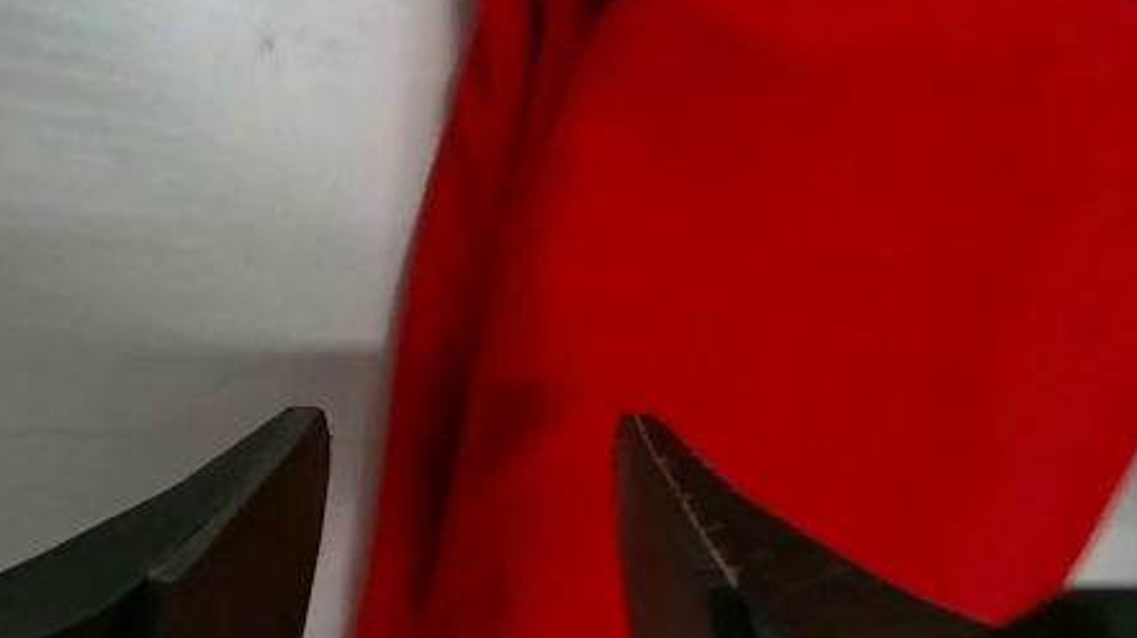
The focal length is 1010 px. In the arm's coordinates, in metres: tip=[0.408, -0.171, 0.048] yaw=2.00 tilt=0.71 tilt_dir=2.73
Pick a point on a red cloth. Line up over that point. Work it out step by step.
Red cloth: pixel (868, 142)
Where the gripper would land: (363, 343)
Offset right in the picture ≈ 0.094 m
Offset up in the picture ≈ 0.027 m
Picture right, in the arm's axes = (cos(yaw), sin(yaw)) = (cos(2.00), sin(2.00)) = (-0.416, 0.909)
Picture up, in the arm's axes = (-sin(yaw), cos(yaw)) = (-0.909, -0.416)
Move = offset right × picture right + offset up × picture up = 0.094 × (-0.416, 0.909) + 0.027 × (-0.909, -0.416) = (-0.064, 0.074) m
Goal = tip + move = (0.408, -0.171) + (-0.064, 0.074) = (0.344, -0.097) m
Length of the move = √((-0.064)² + 0.074²) = 0.098 m
Lined up already (within 0.02 m)? 0.098 ≥ 0.02, so no
